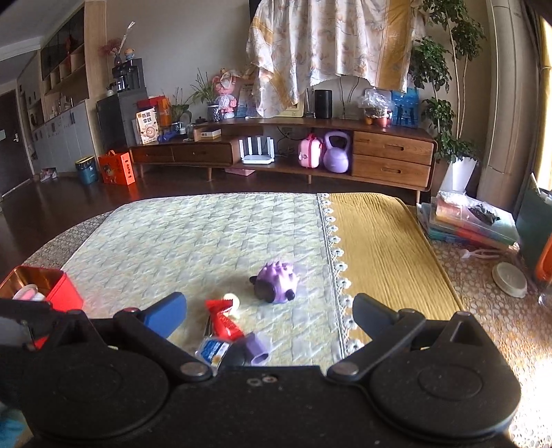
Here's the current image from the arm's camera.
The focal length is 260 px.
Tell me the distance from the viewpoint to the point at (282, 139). roughly 73.9 inches
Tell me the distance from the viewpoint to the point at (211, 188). roughly 74.1 inches
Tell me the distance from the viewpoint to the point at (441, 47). roughly 37.1 inches
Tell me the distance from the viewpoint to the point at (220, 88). roughly 68.7 inches
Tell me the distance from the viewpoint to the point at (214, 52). roughly 65.4 inches
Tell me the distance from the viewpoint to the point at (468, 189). roughly 51.4 inches
